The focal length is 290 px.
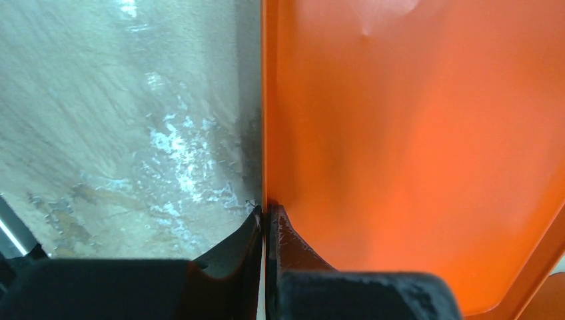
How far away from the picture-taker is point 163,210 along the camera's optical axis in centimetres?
14.5

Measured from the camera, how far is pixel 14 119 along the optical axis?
0.114 metres

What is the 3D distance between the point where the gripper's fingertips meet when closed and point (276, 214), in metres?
0.019

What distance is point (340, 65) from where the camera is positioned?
0.394ft

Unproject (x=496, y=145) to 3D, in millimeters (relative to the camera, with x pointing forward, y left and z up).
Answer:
(155, -115, 10)

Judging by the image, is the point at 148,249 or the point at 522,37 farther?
the point at 148,249

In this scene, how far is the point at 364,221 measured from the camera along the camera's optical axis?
167 mm

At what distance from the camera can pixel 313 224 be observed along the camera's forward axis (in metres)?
0.162

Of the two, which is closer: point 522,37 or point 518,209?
point 522,37

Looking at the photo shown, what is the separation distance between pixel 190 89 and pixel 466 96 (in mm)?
128

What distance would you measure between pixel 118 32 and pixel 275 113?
6.7cm

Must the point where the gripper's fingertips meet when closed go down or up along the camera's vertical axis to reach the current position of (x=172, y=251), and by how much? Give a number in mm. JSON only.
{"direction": "down", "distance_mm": 25}

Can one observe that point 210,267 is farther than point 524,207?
No

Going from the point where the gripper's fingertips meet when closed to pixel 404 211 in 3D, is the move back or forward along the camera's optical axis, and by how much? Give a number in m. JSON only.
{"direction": "forward", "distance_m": 0.020}

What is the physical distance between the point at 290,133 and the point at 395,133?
0.173 feet

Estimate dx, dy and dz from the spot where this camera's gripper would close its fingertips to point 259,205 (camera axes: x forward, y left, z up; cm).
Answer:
(0.4, 0.7, 0.3)

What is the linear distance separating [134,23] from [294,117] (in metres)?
0.071

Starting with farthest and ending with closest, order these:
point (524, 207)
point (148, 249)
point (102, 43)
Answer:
1. point (524, 207)
2. point (148, 249)
3. point (102, 43)

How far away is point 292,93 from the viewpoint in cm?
12.4

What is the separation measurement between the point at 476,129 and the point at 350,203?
75 millimetres

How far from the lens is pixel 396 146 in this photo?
14.5 centimetres

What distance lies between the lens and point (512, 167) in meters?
0.166

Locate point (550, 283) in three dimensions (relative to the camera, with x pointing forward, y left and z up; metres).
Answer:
(0.232, -0.215, -0.099)

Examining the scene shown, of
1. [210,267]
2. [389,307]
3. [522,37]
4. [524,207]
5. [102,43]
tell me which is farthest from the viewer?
[524,207]

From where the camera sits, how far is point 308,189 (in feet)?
0.492

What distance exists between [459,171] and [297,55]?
0.374 ft

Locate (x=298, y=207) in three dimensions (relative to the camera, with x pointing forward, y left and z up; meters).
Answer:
(0.155, -0.007, -0.024)
